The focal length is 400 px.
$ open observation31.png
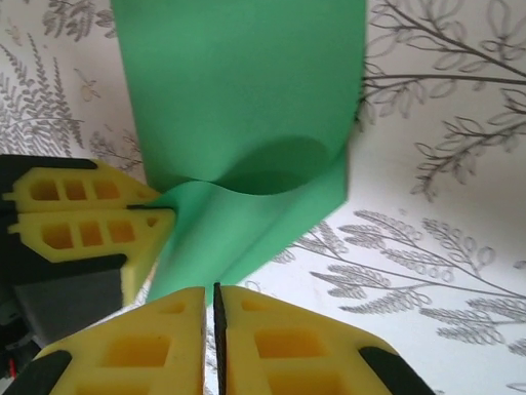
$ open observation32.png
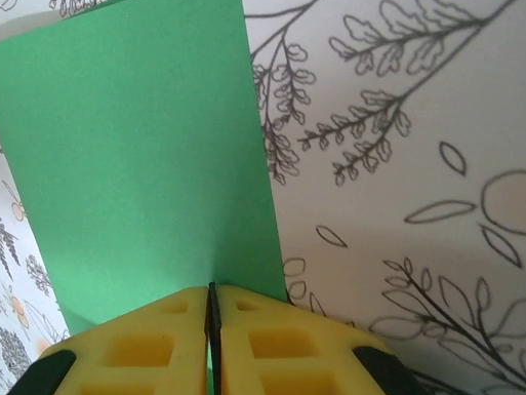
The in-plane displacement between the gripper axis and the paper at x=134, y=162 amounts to 2 cm left and 3 cm up.
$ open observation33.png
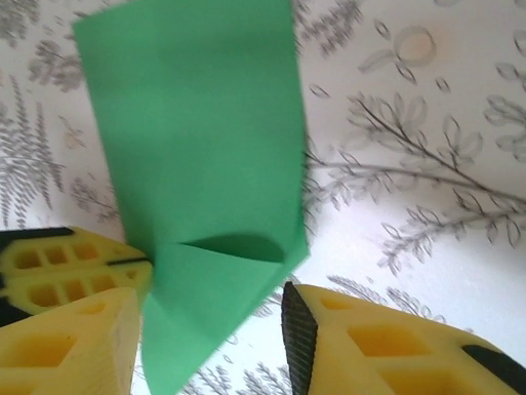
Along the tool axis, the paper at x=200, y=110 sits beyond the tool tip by 7 cm.
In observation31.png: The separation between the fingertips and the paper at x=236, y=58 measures 7 cm.
